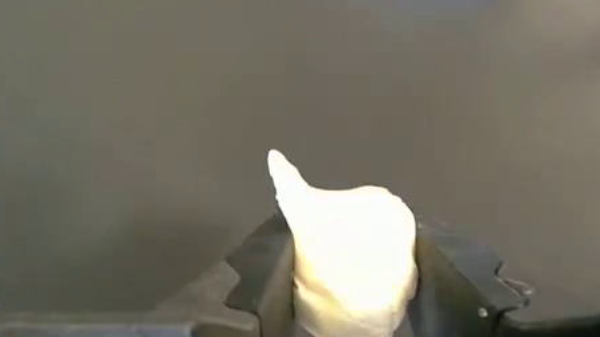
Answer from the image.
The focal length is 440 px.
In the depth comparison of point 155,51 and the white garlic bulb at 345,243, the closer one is the white garlic bulb at 345,243.
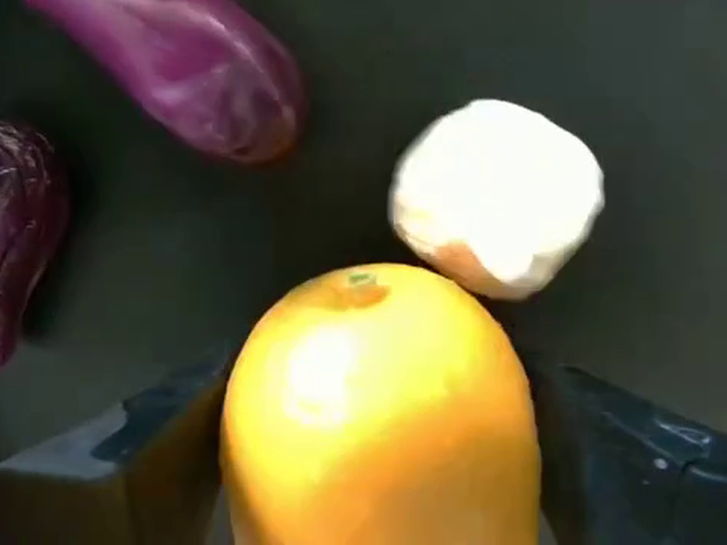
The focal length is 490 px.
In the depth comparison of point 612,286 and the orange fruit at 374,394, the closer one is the orange fruit at 374,394.
